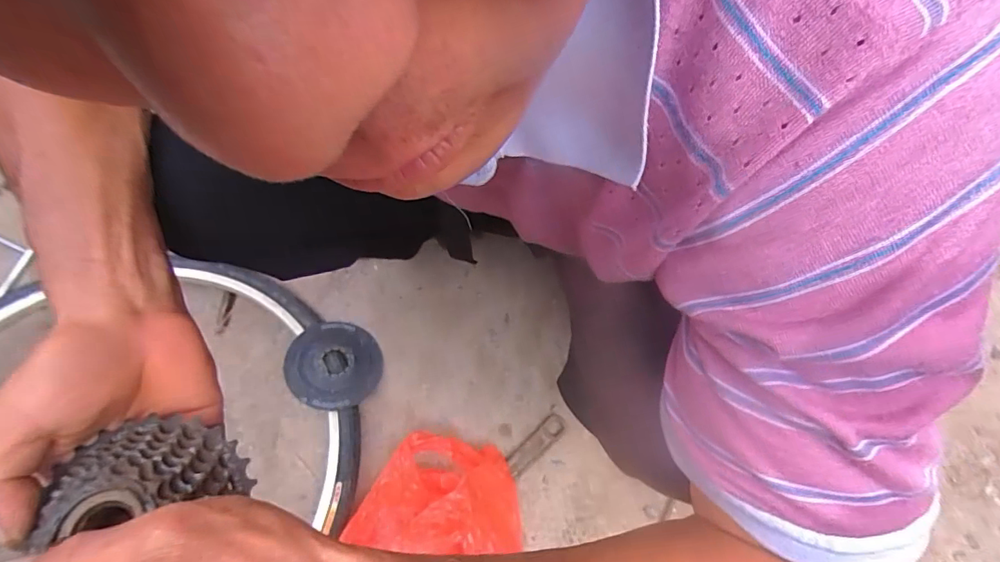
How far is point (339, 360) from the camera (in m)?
0.674
